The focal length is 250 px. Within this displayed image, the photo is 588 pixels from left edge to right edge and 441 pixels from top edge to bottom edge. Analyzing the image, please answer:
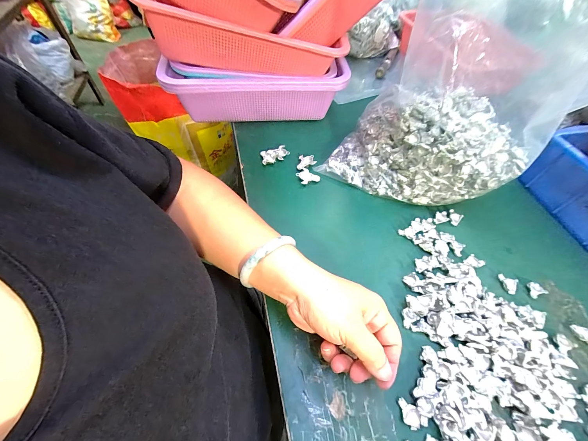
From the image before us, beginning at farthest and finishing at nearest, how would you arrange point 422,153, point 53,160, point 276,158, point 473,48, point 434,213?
point 276,158
point 434,213
point 422,153
point 473,48
point 53,160

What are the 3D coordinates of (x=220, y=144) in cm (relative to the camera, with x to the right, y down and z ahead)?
(-26.4, -27.2, 91.0)

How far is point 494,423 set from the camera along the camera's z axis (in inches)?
8.58

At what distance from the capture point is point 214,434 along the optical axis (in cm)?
16.9

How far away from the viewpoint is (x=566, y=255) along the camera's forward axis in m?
0.349

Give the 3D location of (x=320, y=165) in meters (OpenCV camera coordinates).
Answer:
(0.043, -0.089, 0.411)

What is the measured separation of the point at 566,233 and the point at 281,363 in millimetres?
440

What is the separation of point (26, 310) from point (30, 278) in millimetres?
14

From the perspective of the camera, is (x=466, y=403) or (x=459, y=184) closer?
(x=466, y=403)

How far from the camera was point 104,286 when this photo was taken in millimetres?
140

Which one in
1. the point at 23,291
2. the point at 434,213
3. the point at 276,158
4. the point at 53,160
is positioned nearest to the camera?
the point at 23,291

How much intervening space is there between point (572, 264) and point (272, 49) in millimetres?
500

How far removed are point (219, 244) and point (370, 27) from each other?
2.001 feet

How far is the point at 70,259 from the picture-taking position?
134 millimetres

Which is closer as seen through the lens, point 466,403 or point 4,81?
point 4,81

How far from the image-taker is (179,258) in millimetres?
187

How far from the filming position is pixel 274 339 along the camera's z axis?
10.42 inches

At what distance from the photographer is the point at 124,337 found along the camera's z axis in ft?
0.453

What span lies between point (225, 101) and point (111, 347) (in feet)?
1.219

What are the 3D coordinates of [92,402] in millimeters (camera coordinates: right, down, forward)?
(-91, 82, 115)

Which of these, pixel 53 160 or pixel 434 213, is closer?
pixel 53 160

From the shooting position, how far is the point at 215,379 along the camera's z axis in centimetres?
19.4

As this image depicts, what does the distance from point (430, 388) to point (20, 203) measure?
330 millimetres
